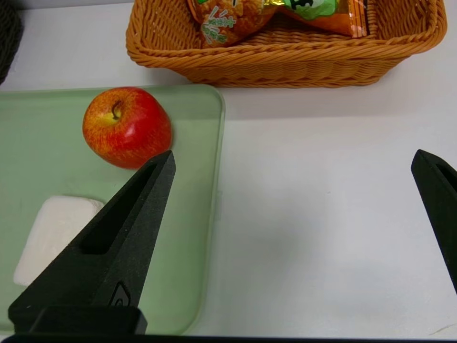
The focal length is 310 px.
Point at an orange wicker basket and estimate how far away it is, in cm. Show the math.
Pixel: (292, 56)
Edges: (126, 43), (437, 43)
Apparent size = 437 - 126 = 311 px
Real size ≈ 27.7 cm
Distance from the camera = focal length × real size / apparent size = 310 × 27.7 / 311 = 27.6 cm
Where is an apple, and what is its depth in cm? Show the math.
Pixel: (126, 129)
Edges: (91, 148), (160, 105)
Apparent size = √((160 - 91)² + (148 - 105)²) = 81 px
Real size ≈ 7.3 cm
Distance from the camera = focal length × real size / apparent size = 310 × 7.3 / 81 = 27.9 cm
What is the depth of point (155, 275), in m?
0.289
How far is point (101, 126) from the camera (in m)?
0.278
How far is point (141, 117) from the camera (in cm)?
27.9
